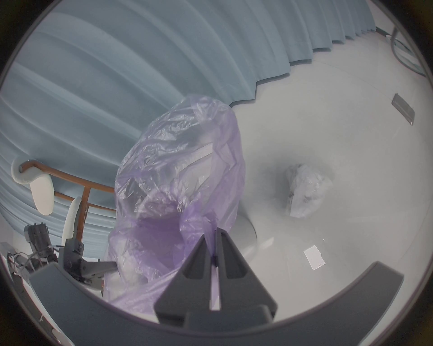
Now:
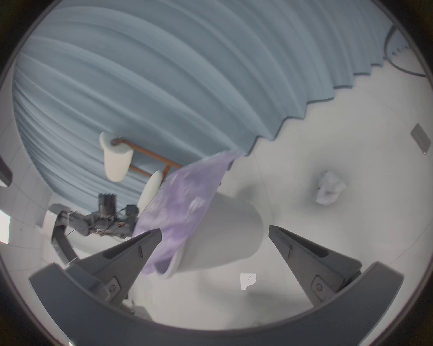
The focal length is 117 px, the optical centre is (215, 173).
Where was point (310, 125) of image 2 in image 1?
[264, 108]
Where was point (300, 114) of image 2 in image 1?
[249, 95]
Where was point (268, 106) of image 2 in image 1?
[204, 87]
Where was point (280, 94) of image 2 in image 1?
[218, 70]
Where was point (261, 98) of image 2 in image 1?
[191, 76]
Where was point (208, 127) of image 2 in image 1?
[123, 127]
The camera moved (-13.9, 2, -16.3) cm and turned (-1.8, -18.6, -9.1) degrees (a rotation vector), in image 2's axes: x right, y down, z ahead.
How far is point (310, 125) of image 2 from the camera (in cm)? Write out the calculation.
Same point in image 1: (264, 108)
Lens distortion: too large to triangulate
Estimated depth: about 47.9 cm
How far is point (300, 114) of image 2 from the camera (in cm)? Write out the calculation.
Same point in image 1: (249, 95)
Lens distortion: too large to triangulate
Estimated depth: about 49.7 cm
